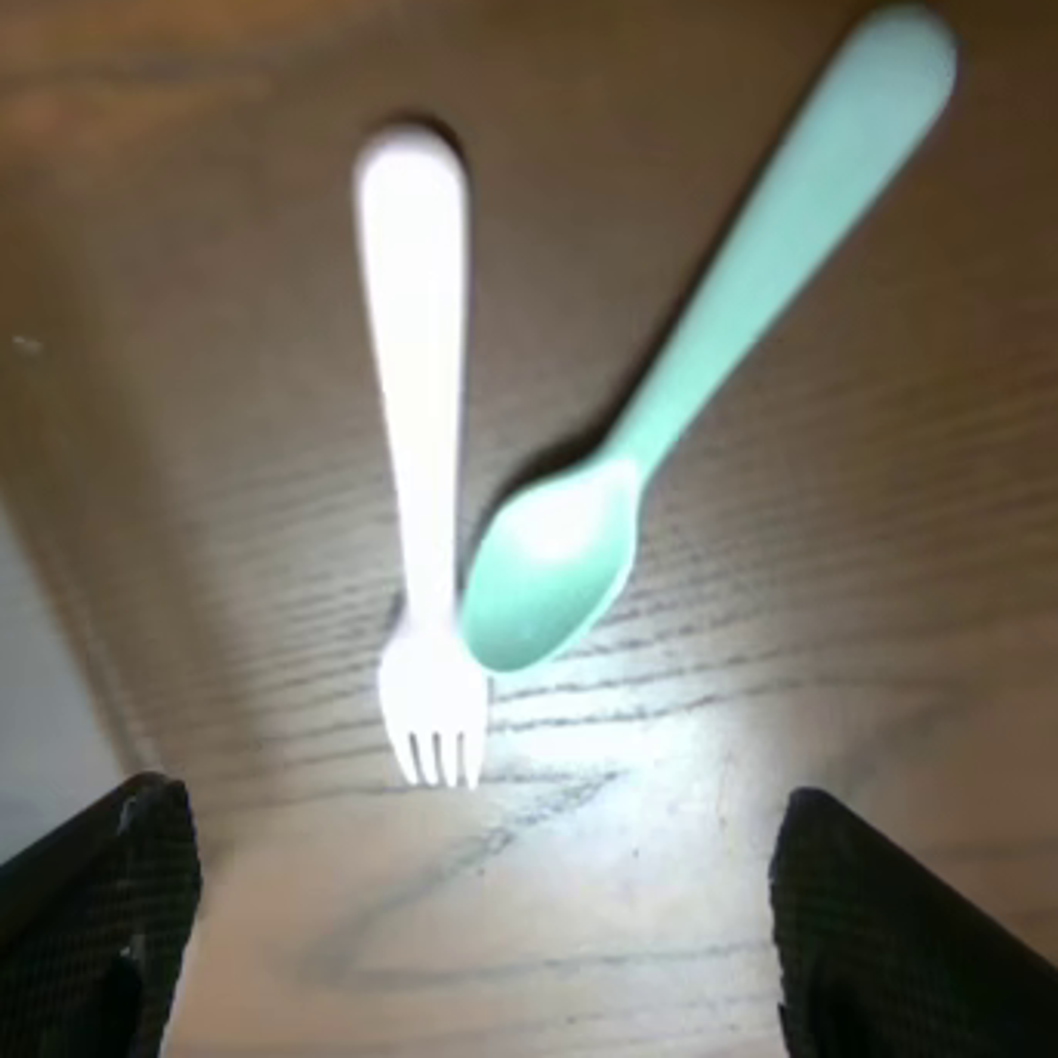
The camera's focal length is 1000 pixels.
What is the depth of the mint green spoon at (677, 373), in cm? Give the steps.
Actual span ≈ 16.4 cm
Opposite edges: (482, 664), (921, 11)
Span in pixels = √((921 - 482)² + (664 - 11)²) = 787 px
Depth = focal length × actual span / span in pixels = 1000 × 16.4 / 787 = 20.8 cm
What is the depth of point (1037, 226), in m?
0.20
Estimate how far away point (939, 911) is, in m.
0.07
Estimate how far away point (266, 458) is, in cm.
23.2
